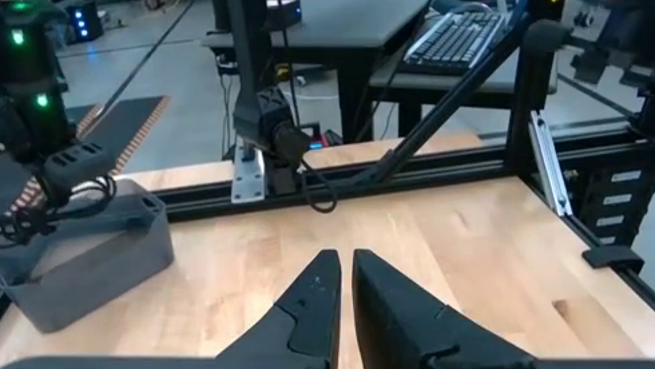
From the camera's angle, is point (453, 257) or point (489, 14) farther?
point (489, 14)

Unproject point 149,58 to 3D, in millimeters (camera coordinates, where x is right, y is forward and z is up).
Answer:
(-1892, 4513, 1335)

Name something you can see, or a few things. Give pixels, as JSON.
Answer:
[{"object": "bin", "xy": [75, 257]}]

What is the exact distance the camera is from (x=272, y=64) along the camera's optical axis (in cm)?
57.9

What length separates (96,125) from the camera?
315.8 centimetres

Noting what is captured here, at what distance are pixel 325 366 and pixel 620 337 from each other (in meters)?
0.480

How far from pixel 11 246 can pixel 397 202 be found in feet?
1.665

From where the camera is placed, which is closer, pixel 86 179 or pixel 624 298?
pixel 86 179

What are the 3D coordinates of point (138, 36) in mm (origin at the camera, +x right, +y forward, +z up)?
(-2379, 5351, 1852)

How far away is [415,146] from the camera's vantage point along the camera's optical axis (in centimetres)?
64.0

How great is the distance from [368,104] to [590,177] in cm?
44.7

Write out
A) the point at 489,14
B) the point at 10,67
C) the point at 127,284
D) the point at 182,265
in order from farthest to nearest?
1. the point at 489,14
2. the point at 182,265
3. the point at 127,284
4. the point at 10,67

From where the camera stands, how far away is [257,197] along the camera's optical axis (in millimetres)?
648

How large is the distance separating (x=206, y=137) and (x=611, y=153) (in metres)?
2.538

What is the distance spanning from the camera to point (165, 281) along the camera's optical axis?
0.533 meters

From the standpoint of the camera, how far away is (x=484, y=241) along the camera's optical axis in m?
0.557

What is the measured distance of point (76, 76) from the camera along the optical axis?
4336 millimetres

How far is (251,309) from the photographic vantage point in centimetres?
48.4
